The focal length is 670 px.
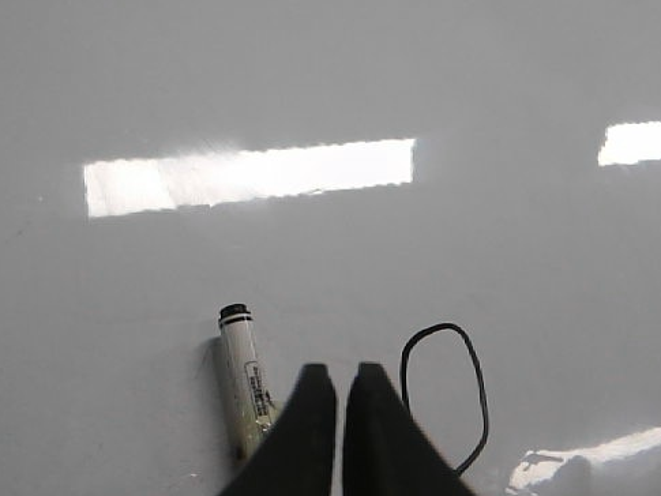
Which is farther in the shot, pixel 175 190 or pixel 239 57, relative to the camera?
pixel 239 57

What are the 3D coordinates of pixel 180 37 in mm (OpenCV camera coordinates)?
(-85, -120, 382)

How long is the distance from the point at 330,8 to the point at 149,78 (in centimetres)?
13.3

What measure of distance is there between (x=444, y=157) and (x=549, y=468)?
18.4 centimetres

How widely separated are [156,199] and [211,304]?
6.1cm

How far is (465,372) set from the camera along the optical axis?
35.8cm

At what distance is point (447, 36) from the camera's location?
454 millimetres

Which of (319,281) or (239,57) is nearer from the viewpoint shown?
(319,281)

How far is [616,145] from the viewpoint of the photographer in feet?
1.527

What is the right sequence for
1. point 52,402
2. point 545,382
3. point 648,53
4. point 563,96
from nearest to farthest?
1. point 52,402
2. point 545,382
3. point 563,96
4. point 648,53

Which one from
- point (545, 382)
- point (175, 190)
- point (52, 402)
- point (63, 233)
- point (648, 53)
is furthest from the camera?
point (648, 53)

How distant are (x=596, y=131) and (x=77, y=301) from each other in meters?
0.354

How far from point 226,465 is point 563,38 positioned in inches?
15.09

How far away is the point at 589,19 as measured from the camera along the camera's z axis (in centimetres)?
51.1

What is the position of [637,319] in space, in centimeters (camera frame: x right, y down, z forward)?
(18.6, 4.3, 40.9)

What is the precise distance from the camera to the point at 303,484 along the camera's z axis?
7.7cm

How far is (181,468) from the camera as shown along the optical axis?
0.296 meters

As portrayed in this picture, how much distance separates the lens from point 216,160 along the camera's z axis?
358 millimetres

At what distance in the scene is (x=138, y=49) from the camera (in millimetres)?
369

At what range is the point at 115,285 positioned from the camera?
31.6 cm

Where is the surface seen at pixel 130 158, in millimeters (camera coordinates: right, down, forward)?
(-102, -45, 343)

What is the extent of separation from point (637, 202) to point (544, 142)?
75 millimetres
